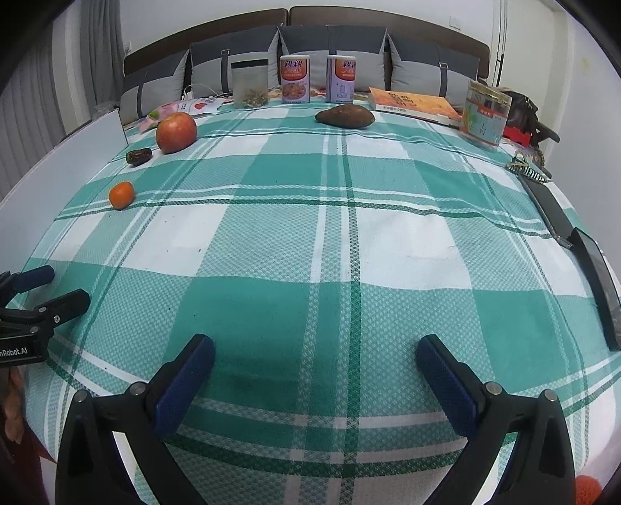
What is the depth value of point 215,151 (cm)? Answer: ~27.8 centimeters
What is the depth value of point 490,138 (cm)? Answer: ~31.5 centimeters
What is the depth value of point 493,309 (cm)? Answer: ~11.7 centimeters
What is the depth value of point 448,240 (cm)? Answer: ~15.9 centimeters
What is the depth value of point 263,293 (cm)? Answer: ~13.0 centimeters
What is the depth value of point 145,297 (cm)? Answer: ~12.8 centimeters
